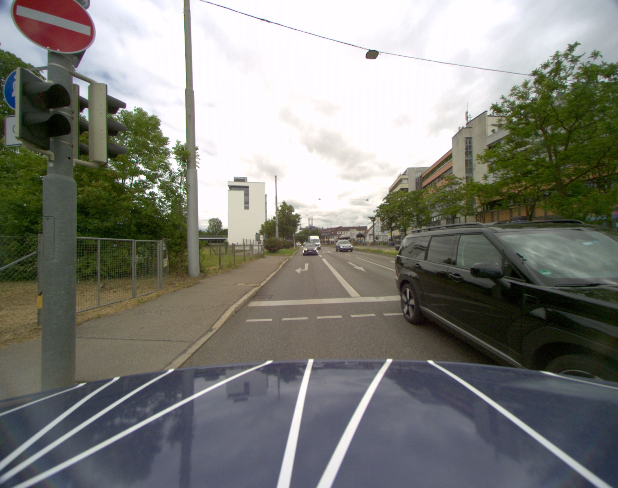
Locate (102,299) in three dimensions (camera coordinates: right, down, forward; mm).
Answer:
(-5736, 1548, 6529)

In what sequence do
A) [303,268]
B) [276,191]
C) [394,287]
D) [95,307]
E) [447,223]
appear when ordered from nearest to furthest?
[394,287]
[95,307]
[303,268]
[276,191]
[447,223]

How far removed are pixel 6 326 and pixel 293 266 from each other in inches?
479

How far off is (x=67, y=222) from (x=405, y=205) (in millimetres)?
50558

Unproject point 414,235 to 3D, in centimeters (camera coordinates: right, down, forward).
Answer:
(3281, -265, 7158)

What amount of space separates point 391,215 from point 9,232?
200 feet

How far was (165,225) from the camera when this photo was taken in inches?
361

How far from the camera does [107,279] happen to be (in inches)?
305

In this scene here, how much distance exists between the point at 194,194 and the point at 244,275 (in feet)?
14.4

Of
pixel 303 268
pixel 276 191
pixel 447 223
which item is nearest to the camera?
pixel 303 268

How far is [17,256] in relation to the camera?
714 centimetres

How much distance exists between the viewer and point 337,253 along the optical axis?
29.0m

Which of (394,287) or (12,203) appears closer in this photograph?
(394,287)

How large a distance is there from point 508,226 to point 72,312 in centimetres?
3954

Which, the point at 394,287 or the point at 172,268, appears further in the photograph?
the point at 172,268

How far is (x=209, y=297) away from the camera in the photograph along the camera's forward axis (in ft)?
22.1

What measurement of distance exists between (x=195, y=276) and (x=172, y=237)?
2157 mm

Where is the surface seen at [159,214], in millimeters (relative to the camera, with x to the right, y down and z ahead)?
(-5562, -1097, 8747)

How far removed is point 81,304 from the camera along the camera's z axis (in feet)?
19.9

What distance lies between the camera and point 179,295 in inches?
273

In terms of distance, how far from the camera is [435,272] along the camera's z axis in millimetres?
3380

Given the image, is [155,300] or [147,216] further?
[147,216]

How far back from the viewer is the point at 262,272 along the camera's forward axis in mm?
12282
